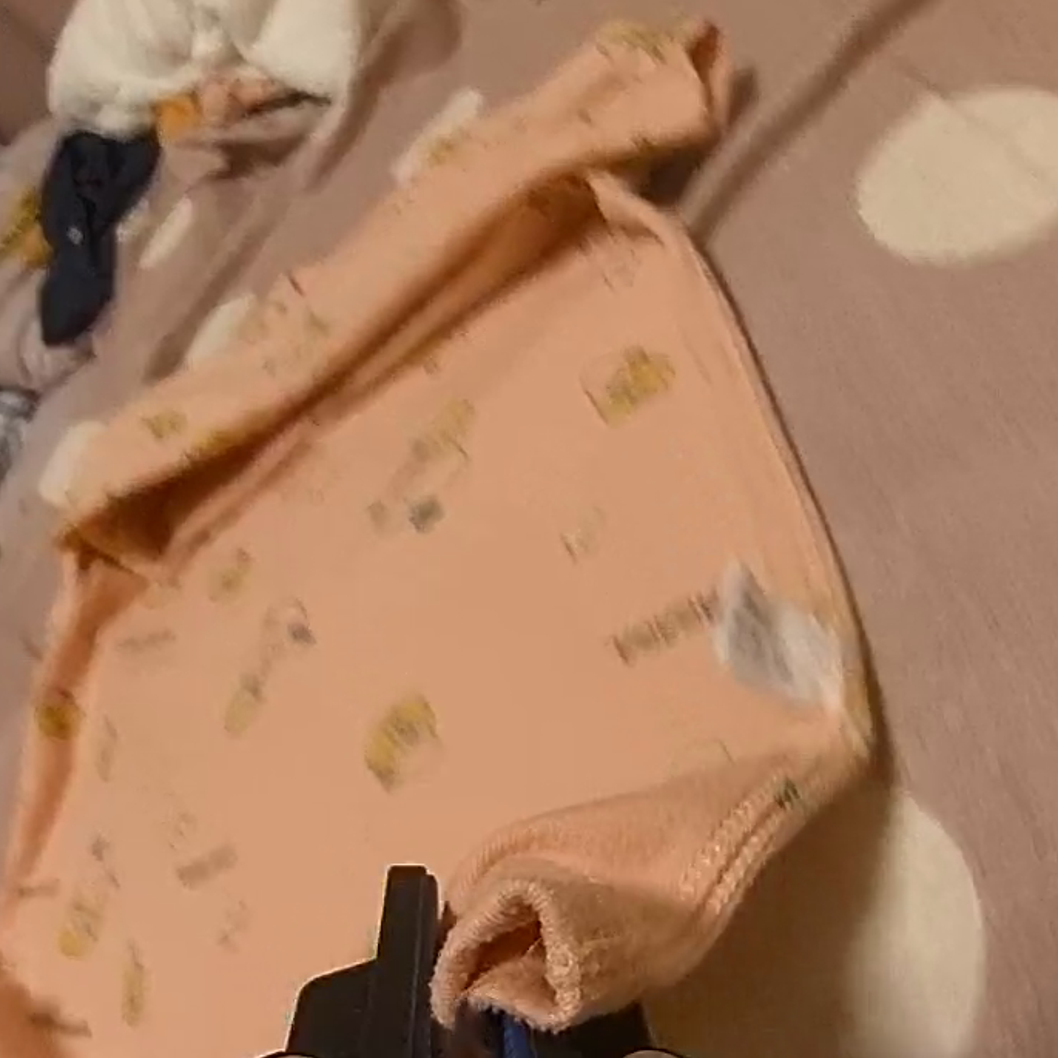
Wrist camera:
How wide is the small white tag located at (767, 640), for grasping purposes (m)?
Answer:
approx. 0.017 m
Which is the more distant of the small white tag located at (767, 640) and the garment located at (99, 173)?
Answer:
the garment
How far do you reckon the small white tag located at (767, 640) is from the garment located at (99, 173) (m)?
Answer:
approx. 0.781 m
